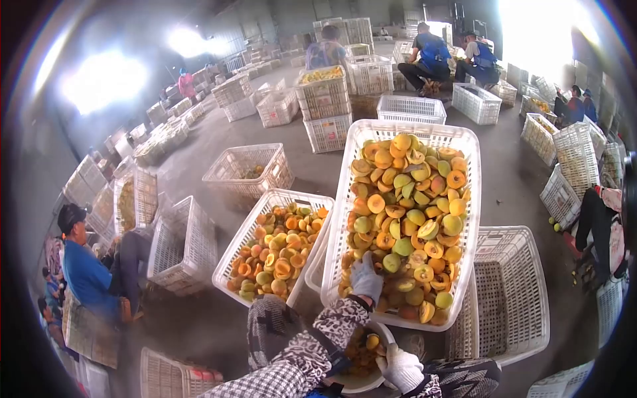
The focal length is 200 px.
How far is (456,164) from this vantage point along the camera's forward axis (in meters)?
0.456

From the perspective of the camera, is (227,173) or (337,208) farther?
(227,173)

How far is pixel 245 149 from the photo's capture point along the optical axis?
4.165 ft

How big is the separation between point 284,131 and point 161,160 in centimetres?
218.9

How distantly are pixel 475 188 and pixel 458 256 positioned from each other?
172 mm

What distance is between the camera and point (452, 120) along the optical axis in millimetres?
1738

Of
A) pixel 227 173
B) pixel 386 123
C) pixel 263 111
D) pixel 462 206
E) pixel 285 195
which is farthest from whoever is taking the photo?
pixel 263 111

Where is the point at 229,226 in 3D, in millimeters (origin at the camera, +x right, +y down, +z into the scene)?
(-723, 162, 1368)

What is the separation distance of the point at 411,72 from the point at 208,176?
2.239m

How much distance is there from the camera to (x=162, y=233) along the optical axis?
1.004 metres

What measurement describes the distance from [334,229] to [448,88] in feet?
7.175

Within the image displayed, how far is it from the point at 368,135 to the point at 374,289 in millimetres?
432

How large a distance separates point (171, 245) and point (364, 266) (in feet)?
4.120

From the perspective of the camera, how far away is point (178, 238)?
44.84 inches

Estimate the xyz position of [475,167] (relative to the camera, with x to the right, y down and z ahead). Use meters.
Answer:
(0.367, -0.093, 0.404)

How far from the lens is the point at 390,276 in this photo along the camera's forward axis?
510 mm

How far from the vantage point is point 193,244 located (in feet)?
2.912

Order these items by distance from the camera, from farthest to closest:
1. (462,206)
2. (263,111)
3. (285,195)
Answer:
(263,111)
(285,195)
(462,206)

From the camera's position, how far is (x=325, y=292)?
49.9 centimetres

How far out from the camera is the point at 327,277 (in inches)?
19.70

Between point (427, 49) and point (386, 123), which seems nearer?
point (386, 123)

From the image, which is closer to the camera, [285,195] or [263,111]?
[285,195]

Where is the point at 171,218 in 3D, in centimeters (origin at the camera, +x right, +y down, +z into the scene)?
(-107.9, 9.4, 110.1)
